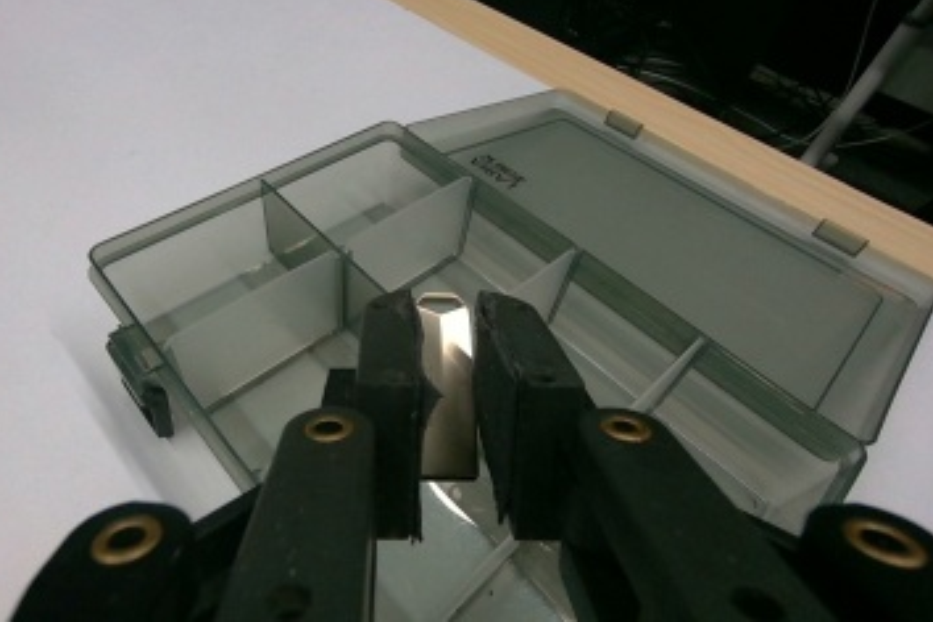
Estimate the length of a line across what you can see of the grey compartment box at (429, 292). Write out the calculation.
Actual span ≈ 30.4 cm
Opposite edges: (92, 266), (920, 330)
Apparent span = sqrt((920 - 92)^2 + (330 - 266)^2) = 830 px
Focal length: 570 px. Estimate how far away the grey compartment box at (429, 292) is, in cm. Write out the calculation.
Depth = focal length * actual span / apparent span = 570 * 30.4 / 830 = 20.9 cm
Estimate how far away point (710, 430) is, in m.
0.195
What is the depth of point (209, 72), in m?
0.331
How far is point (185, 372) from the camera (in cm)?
16.8
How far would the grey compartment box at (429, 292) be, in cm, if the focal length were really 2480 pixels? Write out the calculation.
Depth = focal length * actual span / apparent span = 2480 * 30.4 / 830 = 90.8 cm
